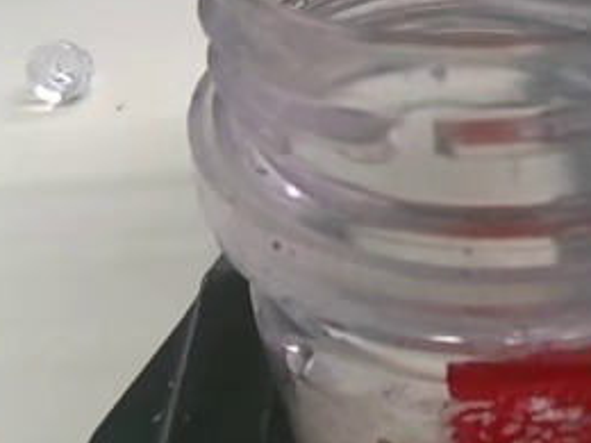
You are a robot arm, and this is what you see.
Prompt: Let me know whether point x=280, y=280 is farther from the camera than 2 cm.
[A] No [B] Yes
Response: B

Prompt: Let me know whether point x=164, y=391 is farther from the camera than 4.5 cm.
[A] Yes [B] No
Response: A

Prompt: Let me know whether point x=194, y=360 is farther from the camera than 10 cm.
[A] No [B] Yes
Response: A

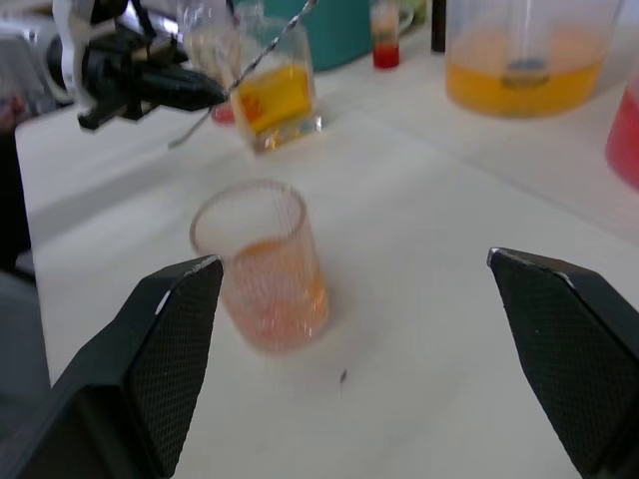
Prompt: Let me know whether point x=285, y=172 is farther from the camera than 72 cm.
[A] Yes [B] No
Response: B

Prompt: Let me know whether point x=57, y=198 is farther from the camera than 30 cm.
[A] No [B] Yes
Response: B

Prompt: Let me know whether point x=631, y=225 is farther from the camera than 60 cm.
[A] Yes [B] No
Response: B

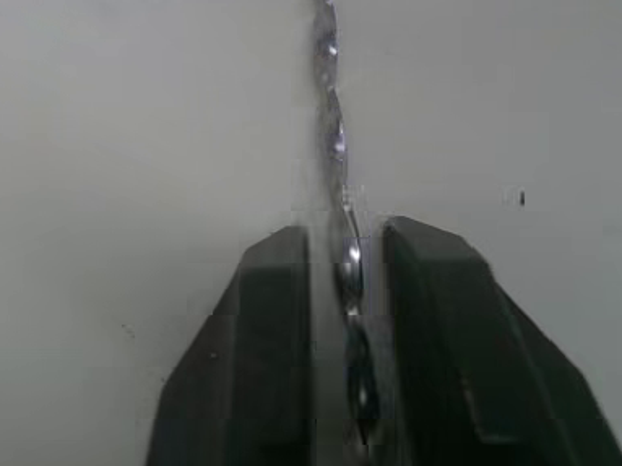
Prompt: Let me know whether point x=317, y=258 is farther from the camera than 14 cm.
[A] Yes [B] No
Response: B

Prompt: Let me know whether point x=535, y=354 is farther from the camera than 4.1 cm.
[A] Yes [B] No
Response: A

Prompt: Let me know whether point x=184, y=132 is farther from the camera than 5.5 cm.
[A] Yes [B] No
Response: A

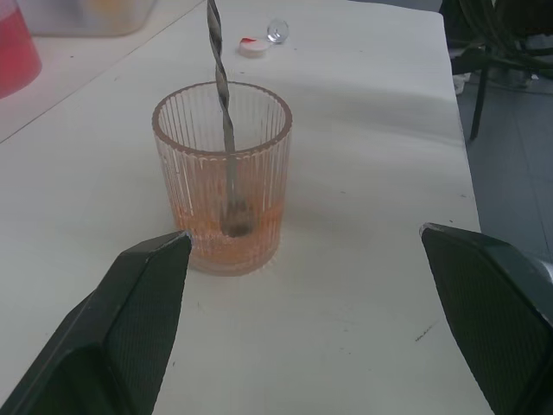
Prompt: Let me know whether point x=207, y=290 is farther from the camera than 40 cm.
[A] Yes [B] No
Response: B

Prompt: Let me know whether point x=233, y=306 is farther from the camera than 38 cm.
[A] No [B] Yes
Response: A

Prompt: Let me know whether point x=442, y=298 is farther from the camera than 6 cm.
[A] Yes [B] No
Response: A

